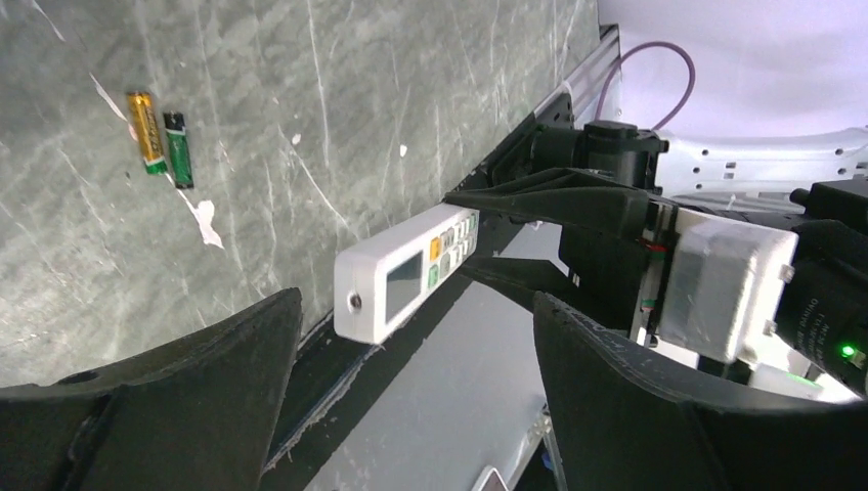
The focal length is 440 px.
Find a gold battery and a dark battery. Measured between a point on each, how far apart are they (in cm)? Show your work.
Gold battery: at (139, 99), depth ~ 22.7 cm
Dark battery: at (173, 118), depth ~ 24.2 cm
Gap across the image ~ 1.1 cm
Depth gap = 24.2 - 22.7 = 1.5 cm
Total distance = sqrt(gap across the image**2 + depth gap**2) = sqrt(1.1**2 + 1.5**2) = 1.9 cm
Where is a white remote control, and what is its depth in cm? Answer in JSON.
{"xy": [396, 266], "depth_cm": 17.4}
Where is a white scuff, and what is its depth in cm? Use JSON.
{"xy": [52, 28], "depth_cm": 20.3}
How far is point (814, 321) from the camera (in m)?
0.190
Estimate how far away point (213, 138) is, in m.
0.267
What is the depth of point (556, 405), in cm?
12.0
